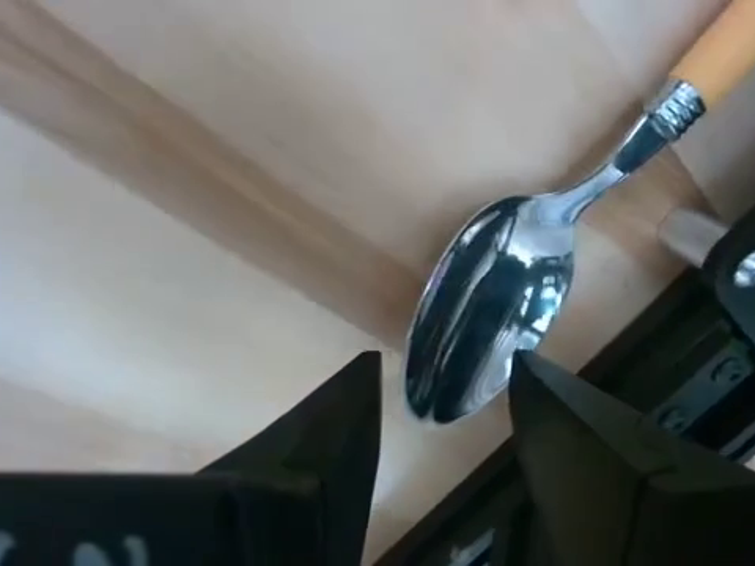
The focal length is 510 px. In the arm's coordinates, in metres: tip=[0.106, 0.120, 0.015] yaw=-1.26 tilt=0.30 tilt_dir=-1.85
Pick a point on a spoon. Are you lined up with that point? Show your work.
Spoon: at (494, 315)
Going straight down, the gripper lands at: (429, 335)
Error right in the picture ≈ 0.016 m
Error up in the picture ≈ 0.003 m
Picture right, in the arm's axes = (cos(yaw), sin(yaw)) = (cos(-1.26), sin(-1.26)) = (0.306, -0.952)
Picture up, in the arm's axes = (-sin(yaw), cos(yaw)) = (0.952, 0.306)
Move = error right × picture right + error up × picture up = 0.016 × (0.306, -0.952) + 0.003 × (0.952, 0.306) = (0.008, -0.014) m
New position = tip + move = (0.106, 0.120) + (0.008, -0.014) = (0.114, 0.106) m
Distance to move = √(0.008² + (-0.014)²) = 0.016 m
Lined up (within 0.02 m)? 0.016 < 0.02, so yes
